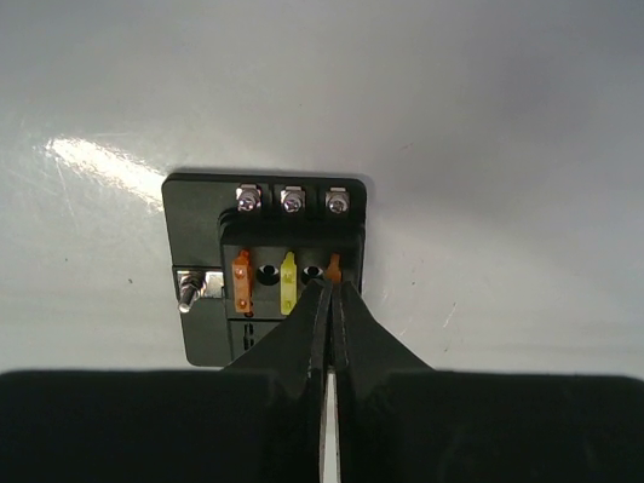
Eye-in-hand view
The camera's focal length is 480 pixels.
Tell me which is closer to the gripper: the small yellow fuse @ (x=289, y=265) or the silver fitting @ (x=248, y=194).
=> the small yellow fuse
